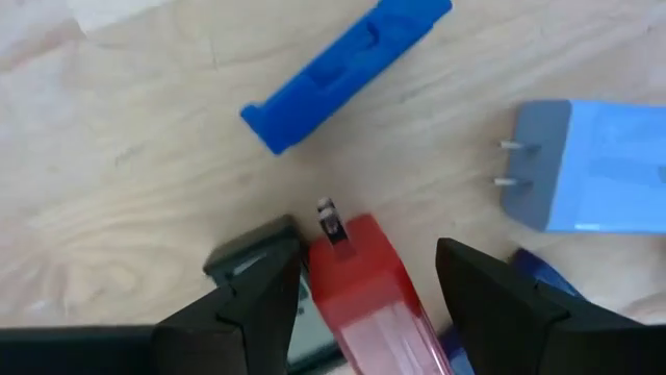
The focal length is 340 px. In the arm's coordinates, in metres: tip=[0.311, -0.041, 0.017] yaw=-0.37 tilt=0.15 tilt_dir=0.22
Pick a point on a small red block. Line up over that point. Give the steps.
Small red block: at (358, 286)
Going straight down, the gripper lands at: (367, 249)
Error right in the image ≈ -0.007 m
Error up in the image ≈ 0.001 m
Image right, in the arm's axes = (cos(yaw), sin(yaw)) = (cos(-0.37), sin(-0.37)) = (0.932, -0.362)
Image up, in the arm's axes = (-sin(yaw), cos(yaw)) = (0.362, 0.932)
Move = error right × image right + error up × image up = -0.007 × (0.932, -0.362) + 0.001 × (0.362, 0.932) = (-0.006, 0.003) m
Goal = tip + move = (0.311, -0.041) + (-0.006, 0.003) = (0.305, -0.038) m
Length of the move = √((-0.006)² + 0.003²) = 0.007 m
Lined up already (within 0.02 m)? 0.007 < 0.02, so yes
